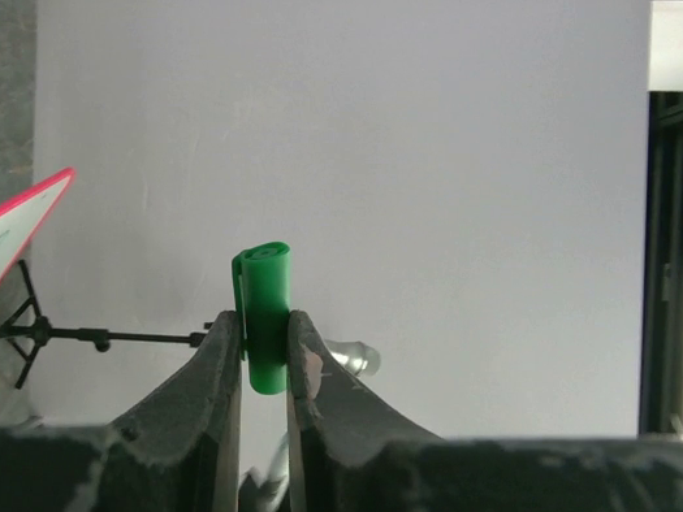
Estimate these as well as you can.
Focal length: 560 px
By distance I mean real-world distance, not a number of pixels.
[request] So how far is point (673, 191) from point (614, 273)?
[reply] 203 centimetres
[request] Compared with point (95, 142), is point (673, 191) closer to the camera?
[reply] nope
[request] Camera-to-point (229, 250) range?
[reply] 87 centimetres
